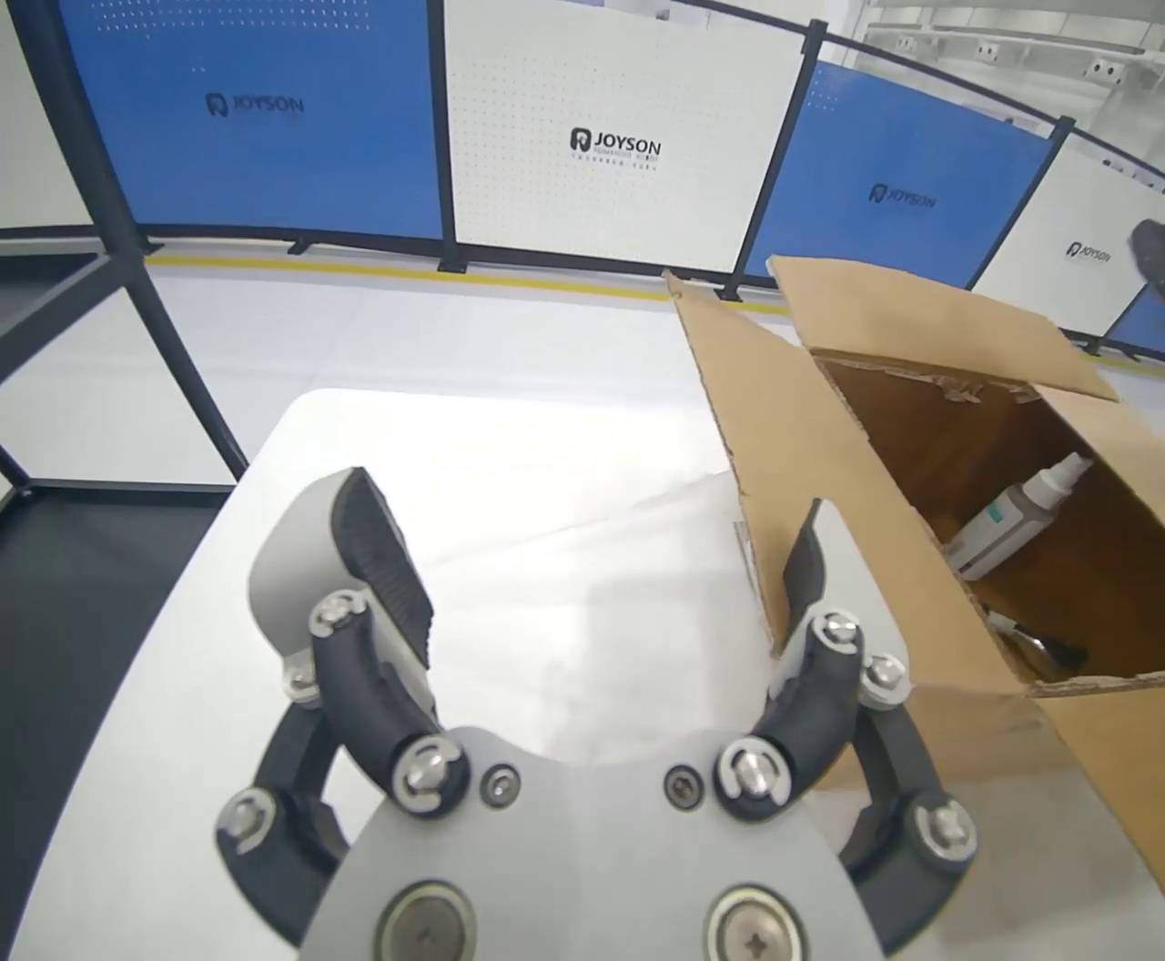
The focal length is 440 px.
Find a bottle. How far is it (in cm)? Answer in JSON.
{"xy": [1021, 511], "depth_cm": 31.2}
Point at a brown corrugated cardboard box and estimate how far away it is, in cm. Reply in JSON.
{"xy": [920, 399], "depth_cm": 32.5}
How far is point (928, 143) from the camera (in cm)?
191.5
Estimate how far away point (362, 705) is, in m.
0.07
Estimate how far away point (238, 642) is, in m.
0.27
